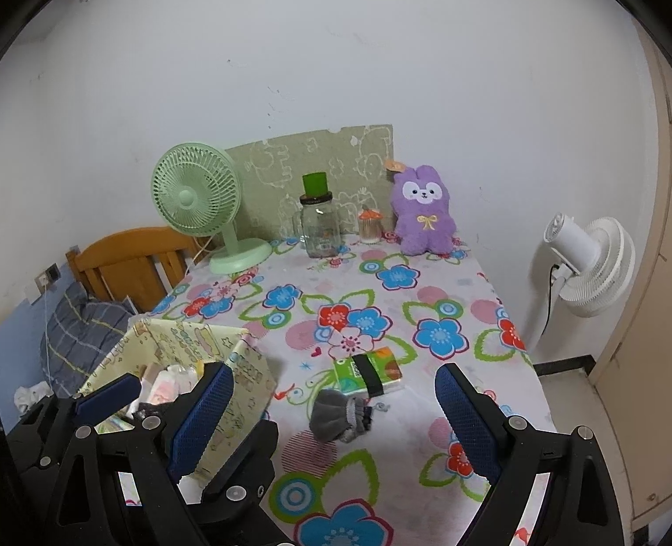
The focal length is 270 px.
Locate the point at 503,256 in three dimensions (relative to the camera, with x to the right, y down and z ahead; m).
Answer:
(0.496, -0.058, 0.694)

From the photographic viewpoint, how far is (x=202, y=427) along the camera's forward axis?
0.07m

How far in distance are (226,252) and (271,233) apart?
0.14 m

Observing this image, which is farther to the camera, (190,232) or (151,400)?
(190,232)

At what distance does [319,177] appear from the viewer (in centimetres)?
54.4

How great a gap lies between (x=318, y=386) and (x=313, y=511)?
157 millimetres

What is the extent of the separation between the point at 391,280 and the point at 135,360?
446 millimetres

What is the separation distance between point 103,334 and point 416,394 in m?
1.06

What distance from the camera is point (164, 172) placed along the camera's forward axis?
1.495ft

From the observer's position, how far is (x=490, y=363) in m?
0.29

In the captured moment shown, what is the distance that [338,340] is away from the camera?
37.7cm

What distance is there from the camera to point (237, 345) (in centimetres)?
24.8

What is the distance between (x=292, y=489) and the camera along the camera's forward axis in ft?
0.64

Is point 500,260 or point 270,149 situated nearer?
point 270,149

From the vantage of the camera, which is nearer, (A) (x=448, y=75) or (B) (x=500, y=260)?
(A) (x=448, y=75)

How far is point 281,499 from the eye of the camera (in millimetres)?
185

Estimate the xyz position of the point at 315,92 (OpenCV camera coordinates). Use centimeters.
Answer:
(-4.8, -44.1, 55.4)
